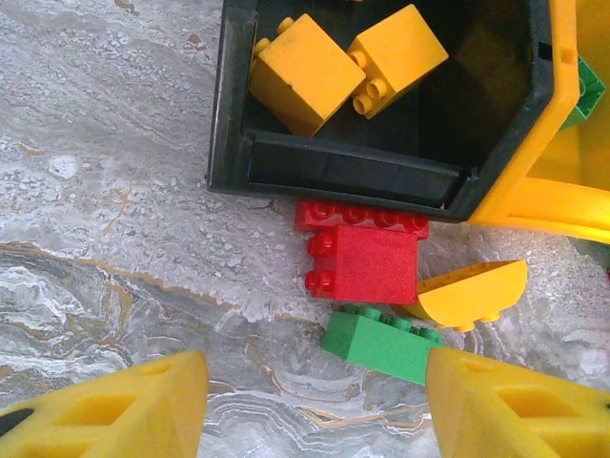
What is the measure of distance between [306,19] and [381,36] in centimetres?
3.7

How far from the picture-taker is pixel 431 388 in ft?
0.29

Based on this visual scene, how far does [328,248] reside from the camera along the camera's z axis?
16.0 cm

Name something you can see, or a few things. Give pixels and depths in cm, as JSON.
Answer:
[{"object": "green lego", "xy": [381, 346], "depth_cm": 15.5}, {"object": "black bin", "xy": [334, 171], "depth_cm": 15.2}]

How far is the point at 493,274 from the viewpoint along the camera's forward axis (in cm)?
17.6

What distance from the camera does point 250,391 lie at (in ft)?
0.55

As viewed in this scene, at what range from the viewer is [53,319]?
5.89 inches

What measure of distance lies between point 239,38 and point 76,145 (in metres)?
0.10

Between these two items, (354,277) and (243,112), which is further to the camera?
(354,277)

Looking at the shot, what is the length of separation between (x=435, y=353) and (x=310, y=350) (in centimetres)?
10.0

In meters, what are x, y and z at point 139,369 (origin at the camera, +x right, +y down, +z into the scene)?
(-0.036, 0.030, 0.079)

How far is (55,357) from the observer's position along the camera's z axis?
148mm

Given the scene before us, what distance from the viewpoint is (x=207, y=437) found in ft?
0.52

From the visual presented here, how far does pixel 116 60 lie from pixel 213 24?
5.1 cm

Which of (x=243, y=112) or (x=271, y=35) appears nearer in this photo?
(x=243, y=112)

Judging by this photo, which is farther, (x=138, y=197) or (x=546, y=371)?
(x=546, y=371)

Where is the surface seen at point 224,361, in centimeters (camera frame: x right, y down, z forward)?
(-3.8, 5.9, 16.6)

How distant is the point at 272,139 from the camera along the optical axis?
13.9 centimetres
